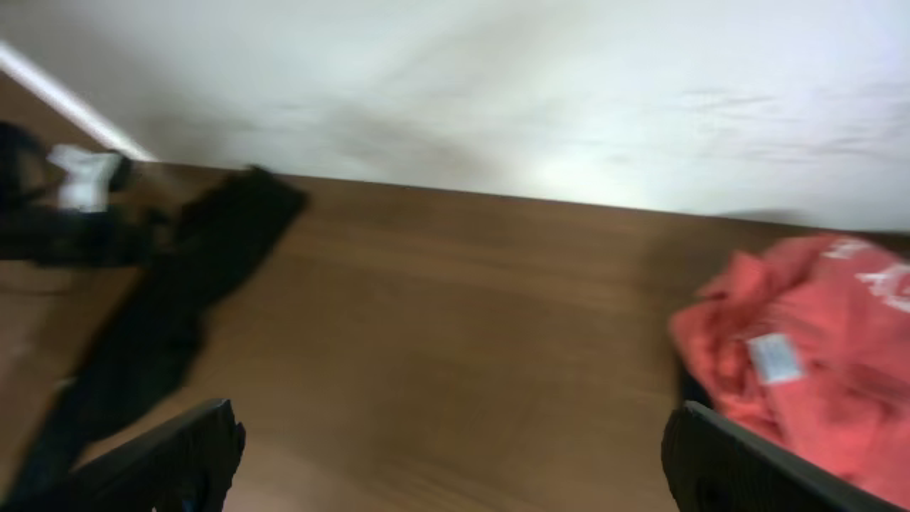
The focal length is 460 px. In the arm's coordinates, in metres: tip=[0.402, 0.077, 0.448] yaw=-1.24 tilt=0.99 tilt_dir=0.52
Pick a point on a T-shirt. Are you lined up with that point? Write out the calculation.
T-shirt: at (831, 384)
Where the gripper would land if it went straight down: (574, 507)
Offset right in the picture ≈ 0.205 m
Offset up in the picture ≈ 0.074 m
Picture right, in the arm's axes = (cos(yaw), sin(yaw)) = (cos(-1.24), sin(-1.24)) = (0.325, -0.946)
Picture up, in the arm's axes = (-sin(yaw), cos(yaw)) = (0.946, 0.325)
Move = offset right × picture right + offset up × picture up = 0.205 × (0.325, -0.946) + 0.074 × (0.946, 0.325) = (0.137, -0.170) m
New position = tip + move = (0.402, 0.077) + (0.137, -0.170) = (0.539, -0.093) m
Distance to move = √(0.137² + (-0.170)²) = 0.218 m
Lined up (within 0.02 m)? 0.218 ≥ 0.02, so no
